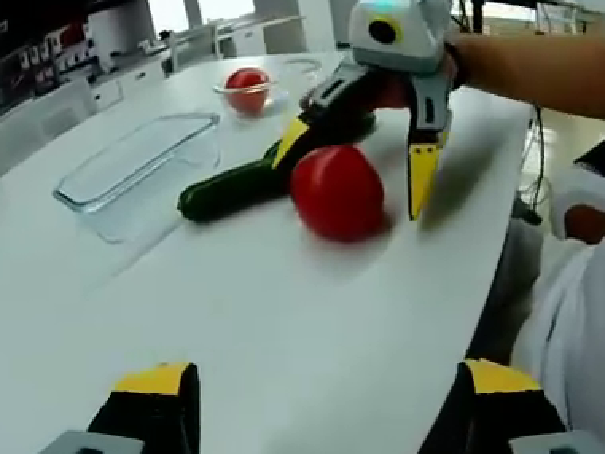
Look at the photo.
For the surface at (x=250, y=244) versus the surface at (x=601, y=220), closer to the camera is the surface at (x=250, y=244).
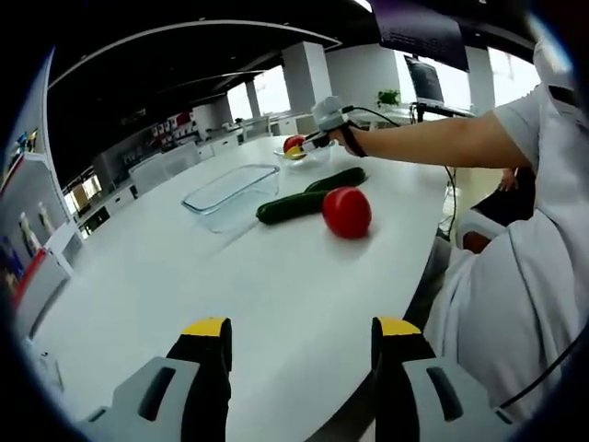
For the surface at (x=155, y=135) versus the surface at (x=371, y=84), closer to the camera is the surface at (x=371, y=84).
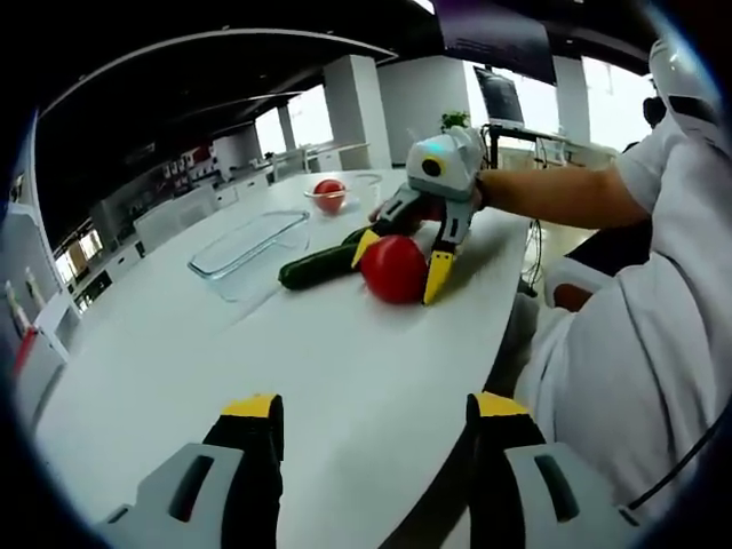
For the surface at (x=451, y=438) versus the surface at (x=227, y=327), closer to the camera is the surface at (x=451, y=438).
